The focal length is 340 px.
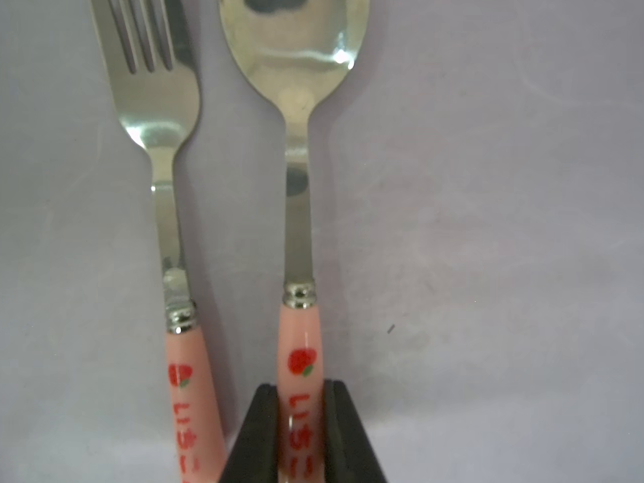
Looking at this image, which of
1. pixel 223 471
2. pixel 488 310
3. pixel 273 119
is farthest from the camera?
pixel 488 310

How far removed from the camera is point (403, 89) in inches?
3.61

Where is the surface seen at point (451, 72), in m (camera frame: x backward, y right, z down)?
(-0.092, 0.035, -0.044)

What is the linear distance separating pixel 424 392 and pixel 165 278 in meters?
0.089

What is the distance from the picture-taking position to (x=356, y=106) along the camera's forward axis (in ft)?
0.301

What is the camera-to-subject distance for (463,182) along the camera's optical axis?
10.0 centimetres

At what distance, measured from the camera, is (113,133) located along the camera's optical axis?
8.7cm

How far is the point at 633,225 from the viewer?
0.109m

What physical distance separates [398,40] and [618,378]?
0.126 metres

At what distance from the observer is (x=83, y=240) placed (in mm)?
93

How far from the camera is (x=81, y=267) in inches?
3.74

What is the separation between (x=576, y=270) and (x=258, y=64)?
0.111m

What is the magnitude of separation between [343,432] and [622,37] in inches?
4.81

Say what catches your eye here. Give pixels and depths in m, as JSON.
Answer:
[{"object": "pink fork", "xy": [167, 210], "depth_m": 0.093}, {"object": "pink spoon", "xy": [297, 210], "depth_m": 0.091}]

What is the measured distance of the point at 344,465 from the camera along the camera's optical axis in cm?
7.0

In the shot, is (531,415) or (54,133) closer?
(54,133)

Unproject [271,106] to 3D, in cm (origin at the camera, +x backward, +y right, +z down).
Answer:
(-8.9, -1.4, -3.5)
